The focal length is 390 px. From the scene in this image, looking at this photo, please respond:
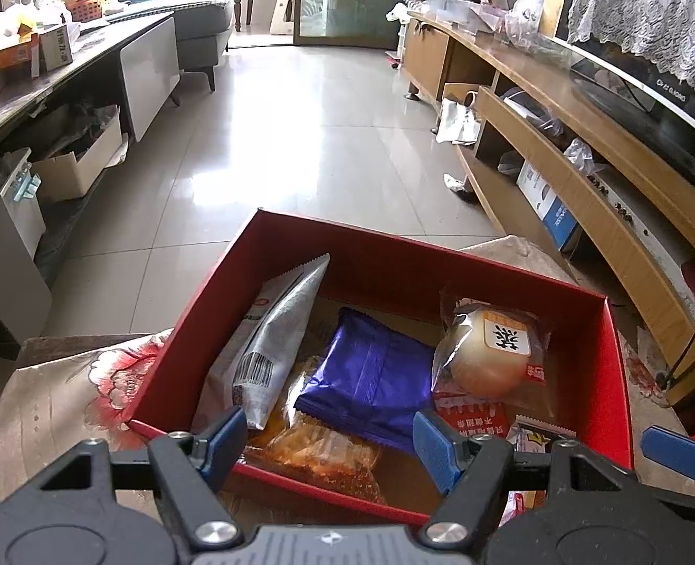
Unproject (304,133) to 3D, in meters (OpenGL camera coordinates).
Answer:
(-0.131, 0.472, -1.173)

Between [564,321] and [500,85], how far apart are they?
0.672 metres

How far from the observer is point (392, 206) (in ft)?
3.010

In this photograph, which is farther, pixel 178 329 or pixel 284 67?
pixel 284 67

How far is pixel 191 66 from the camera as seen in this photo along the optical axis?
1314 millimetres

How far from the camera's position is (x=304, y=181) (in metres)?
0.965

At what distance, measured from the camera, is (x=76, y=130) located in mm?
663

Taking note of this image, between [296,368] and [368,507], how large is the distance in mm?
109

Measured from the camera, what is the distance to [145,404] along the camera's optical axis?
17.6cm

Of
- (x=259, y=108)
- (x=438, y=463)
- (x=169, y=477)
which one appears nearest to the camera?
(x=169, y=477)

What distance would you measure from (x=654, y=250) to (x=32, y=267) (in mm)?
835

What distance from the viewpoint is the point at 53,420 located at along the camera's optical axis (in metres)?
0.215

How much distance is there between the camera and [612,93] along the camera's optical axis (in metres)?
0.736

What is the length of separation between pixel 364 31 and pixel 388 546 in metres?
2.805

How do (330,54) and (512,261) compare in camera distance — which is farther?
(330,54)

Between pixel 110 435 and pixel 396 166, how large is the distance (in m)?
0.997

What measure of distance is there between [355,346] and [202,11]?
4.988ft

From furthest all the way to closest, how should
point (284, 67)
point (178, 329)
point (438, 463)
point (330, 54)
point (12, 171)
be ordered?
point (330, 54)
point (284, 67)
point (12, 171)
point (178, 329)
point (438, 463)

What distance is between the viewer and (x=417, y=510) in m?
0.204

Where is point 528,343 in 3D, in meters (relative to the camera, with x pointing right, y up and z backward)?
(0.121, -0.038, -0.241)

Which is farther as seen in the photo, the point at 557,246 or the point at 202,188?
the point at 202,188

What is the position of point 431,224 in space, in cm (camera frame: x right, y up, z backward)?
(19.2, 13.5, -88.0)

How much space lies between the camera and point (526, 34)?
2.645 feet
